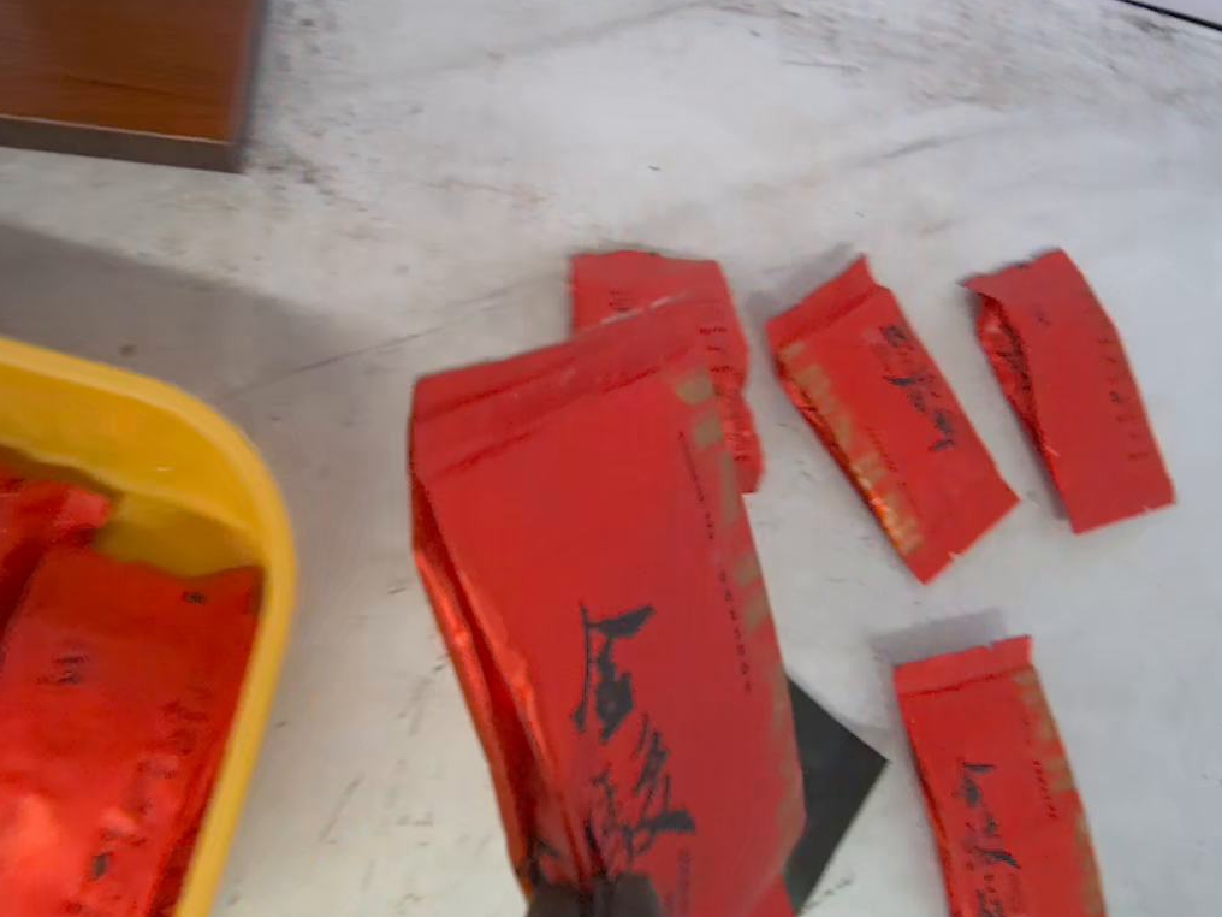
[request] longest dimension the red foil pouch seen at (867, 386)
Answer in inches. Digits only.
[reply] 4.1
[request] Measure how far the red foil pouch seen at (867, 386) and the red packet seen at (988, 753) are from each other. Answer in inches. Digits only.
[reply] 4.8
